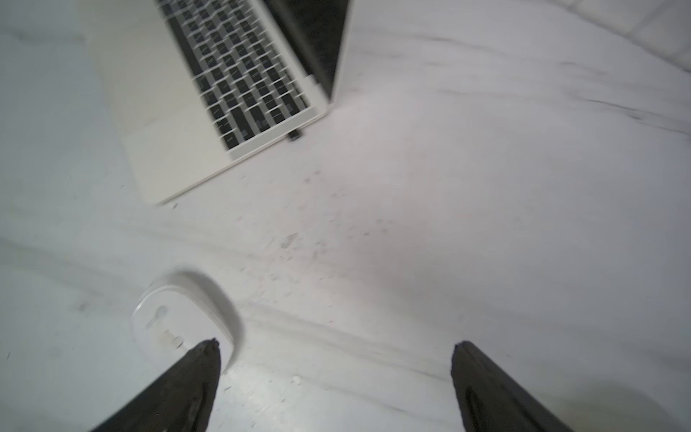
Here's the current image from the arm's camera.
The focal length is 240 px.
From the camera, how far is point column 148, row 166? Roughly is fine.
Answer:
10 in or so.
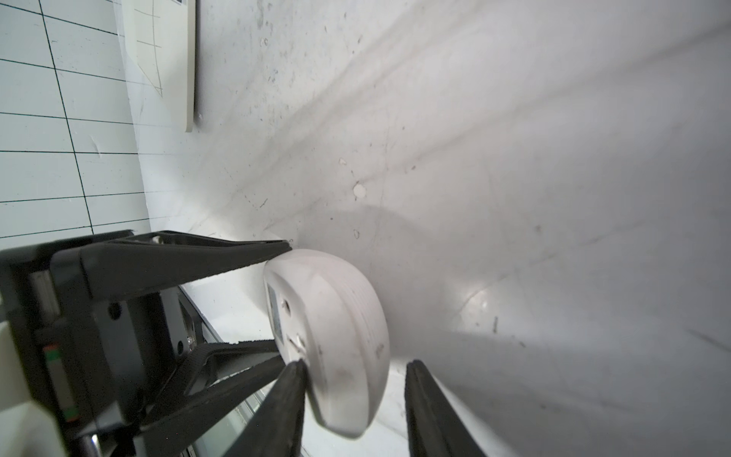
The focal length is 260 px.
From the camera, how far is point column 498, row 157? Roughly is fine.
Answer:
3 in or so.
